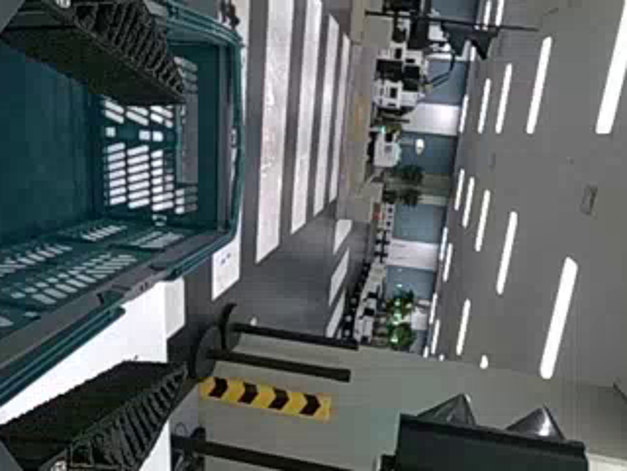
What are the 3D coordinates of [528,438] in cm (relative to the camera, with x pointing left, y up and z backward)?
(-82.9, -78.5, -157.1)

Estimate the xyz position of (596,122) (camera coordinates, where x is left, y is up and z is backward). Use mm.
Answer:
(-2573, 1028, -3638)

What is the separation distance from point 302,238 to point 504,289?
3283mm

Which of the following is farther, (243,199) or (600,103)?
(600,103)

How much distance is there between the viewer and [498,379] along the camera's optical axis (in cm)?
284.6

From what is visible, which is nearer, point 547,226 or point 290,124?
point 290,124

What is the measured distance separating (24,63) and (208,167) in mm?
171

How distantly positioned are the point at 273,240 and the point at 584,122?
318.5cm

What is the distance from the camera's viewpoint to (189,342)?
2405mm

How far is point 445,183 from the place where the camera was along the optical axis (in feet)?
40.825

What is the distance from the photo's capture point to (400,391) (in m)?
2.653

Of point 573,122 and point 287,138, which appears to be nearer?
point 287,138

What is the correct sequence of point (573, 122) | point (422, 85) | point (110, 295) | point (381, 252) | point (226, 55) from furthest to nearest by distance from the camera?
point (381, 252) > point (422, 85) > point (573, 122) > point (226, 55) > point (110, 295)

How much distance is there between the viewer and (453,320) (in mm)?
9928

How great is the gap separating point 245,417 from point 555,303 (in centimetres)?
318.2

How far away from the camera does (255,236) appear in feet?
10.537

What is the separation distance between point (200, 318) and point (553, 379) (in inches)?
95.62

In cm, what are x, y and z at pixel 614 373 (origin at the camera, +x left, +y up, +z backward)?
(-213.1, -98.2, -283.0)

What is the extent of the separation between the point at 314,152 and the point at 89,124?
14.223 feet

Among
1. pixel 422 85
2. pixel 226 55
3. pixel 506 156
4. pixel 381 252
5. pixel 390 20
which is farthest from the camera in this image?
pixel 381 252

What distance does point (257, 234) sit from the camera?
3.272 meters

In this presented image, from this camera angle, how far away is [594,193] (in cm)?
350.3

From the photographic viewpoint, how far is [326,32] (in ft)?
14.716
